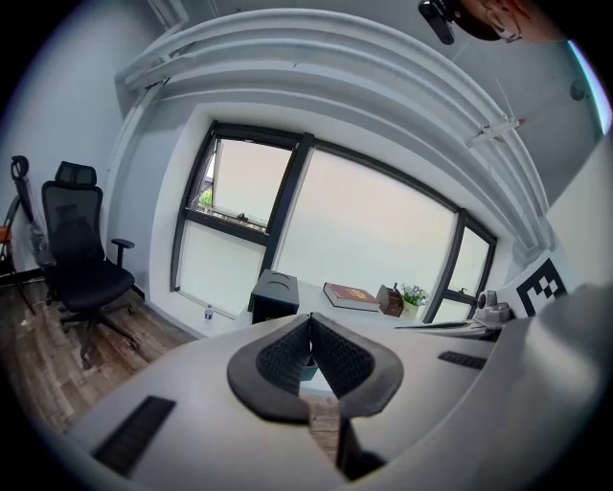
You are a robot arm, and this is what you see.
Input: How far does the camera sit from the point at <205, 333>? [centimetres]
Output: 87.6 cm.
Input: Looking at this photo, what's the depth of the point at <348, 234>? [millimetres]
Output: 1121 mm.
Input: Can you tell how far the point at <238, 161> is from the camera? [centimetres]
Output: 117.4 cm.
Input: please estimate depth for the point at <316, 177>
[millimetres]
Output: 1085 mm.
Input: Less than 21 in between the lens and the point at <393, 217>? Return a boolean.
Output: False
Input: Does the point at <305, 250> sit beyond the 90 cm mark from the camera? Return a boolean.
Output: True
